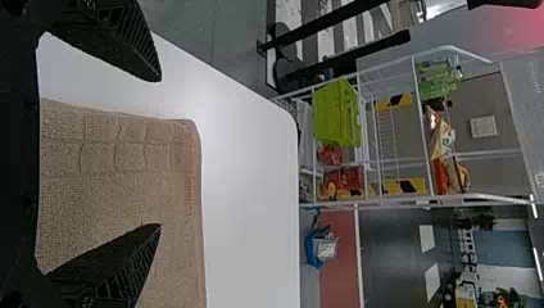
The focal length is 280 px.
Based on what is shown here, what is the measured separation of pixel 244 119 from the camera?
1.380ft

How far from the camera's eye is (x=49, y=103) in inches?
8.68

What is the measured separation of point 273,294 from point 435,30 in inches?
87.62

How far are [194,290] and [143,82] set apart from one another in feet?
0.76

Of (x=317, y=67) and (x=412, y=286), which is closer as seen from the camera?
(x=317, y=67)

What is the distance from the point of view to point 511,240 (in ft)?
29.24

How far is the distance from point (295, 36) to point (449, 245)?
10185mm

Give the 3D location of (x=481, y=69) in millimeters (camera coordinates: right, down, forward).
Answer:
(1365, -540, 1790)

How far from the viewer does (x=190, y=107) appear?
34.0 cm

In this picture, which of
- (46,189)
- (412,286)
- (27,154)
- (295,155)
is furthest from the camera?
(412,286)

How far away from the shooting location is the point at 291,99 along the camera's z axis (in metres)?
1.98

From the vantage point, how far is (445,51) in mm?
1292

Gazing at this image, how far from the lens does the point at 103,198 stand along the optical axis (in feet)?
0.80

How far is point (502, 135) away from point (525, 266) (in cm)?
980.9

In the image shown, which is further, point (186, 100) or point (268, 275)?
point (268, 275)

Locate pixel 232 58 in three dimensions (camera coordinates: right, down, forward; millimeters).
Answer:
(-240, -577, 1694)

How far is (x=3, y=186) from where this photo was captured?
0.08 m
